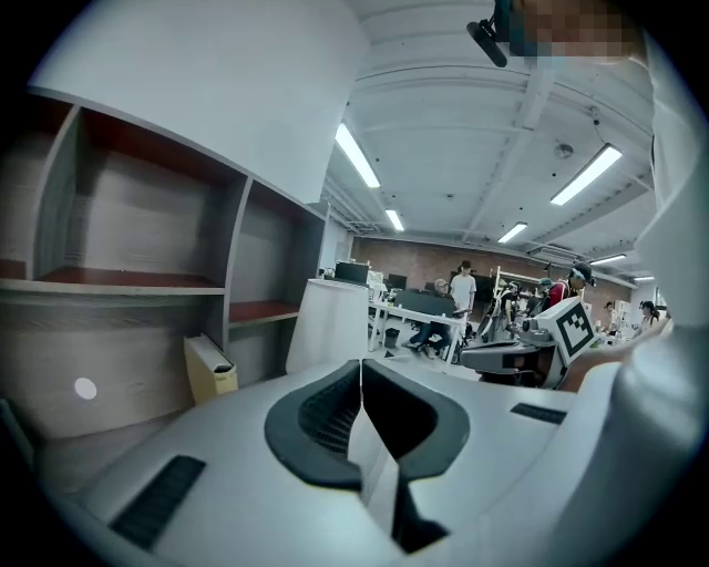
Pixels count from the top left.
The point at x=427, y=329 is how far from the camera? Tell me briefly. -> Its depth is about 3.05 m.
the depth at the point at x=368, y=165? Tell me briefly. -> 2.36 m.
Nearer to camera: the point at x=376, y=141, or the point at x=351, y=145? Tell me briefly. -> The point at x=351, y=145 is nearer.
What depth does the camera see the point at x=464, y=187 at? Tell me briefly. -> Depth: 3.04 m.
If I drew a straight line from the point at x=464, y=187 to the point at x=479, y=167, how long would it be? Tell me briefly. -> Looks like 0.74 m.
At what distance from the camera does the point at x=291, y=279 appear? Tell me briefly. -> I'd estimate 0.63 m.
